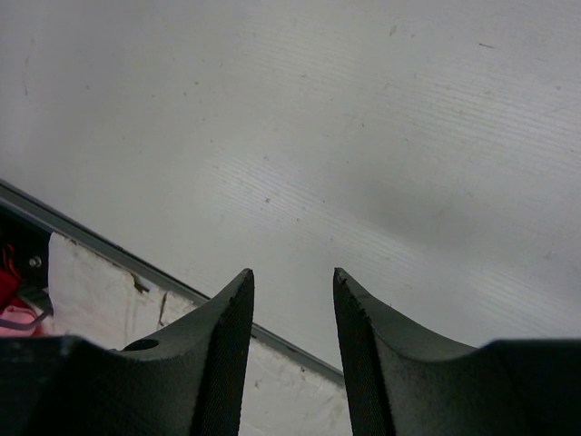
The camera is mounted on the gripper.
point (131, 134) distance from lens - 352 millimetres.
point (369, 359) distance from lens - 77 millimetres.
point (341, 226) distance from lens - 289 millimetres.
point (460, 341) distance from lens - 269 millimetres.
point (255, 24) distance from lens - 286 millimetres.
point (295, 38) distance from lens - 276 millimetres.
